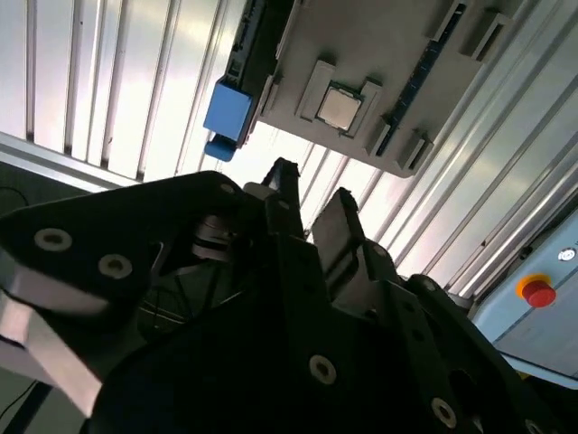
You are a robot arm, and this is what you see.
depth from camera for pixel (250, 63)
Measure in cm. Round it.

About 19 cm from the camera.

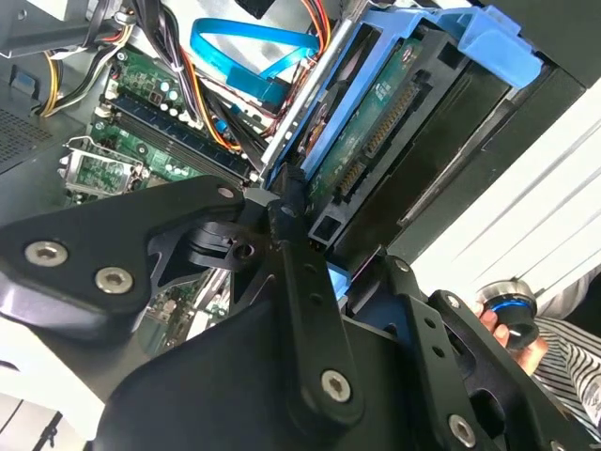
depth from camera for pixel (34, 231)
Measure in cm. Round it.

About 7 cm from the camera.

